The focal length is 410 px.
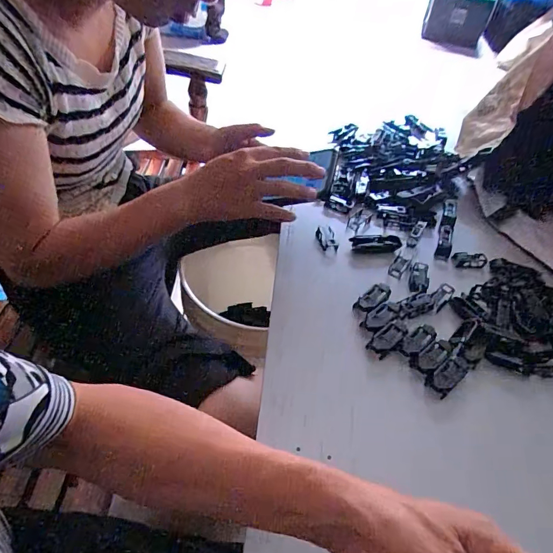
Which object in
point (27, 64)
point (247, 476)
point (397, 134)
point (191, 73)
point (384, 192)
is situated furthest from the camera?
point (191, 73)

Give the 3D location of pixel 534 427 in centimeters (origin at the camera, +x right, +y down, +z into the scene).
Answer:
(25.0, 14.6, 39.9)

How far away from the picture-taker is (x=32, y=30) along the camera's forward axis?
0.370 m

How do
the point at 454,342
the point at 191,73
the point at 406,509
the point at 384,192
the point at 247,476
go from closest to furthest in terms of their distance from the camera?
the point at 406,509
the point at 247,476
the point at 454,342
the point at 384,192
the point at 191,73

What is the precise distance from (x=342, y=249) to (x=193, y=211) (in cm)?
19.5

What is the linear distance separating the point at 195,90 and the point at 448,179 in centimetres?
69.4

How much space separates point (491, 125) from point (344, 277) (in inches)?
17.35

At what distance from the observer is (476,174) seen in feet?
2.144

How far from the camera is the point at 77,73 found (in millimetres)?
442

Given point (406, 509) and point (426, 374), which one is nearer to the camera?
point (406, 509)

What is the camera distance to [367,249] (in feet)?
1.757

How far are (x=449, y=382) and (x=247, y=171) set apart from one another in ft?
1.001

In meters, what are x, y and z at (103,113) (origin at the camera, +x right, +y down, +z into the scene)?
(-0.211, -0.199, 0.502)

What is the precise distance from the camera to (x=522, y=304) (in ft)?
1.582

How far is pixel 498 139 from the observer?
65.0 centimetres

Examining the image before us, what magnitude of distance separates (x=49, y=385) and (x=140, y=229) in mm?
248

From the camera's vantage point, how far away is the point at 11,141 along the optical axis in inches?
14.41

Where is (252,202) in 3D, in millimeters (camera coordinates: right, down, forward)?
(-28, -84, 471)

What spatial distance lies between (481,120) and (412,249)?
34.8 centimetres

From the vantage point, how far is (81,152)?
0.481m

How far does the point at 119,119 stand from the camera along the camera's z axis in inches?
21.04

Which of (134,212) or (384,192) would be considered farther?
(384,192)

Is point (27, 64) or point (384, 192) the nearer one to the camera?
point (27, 64)
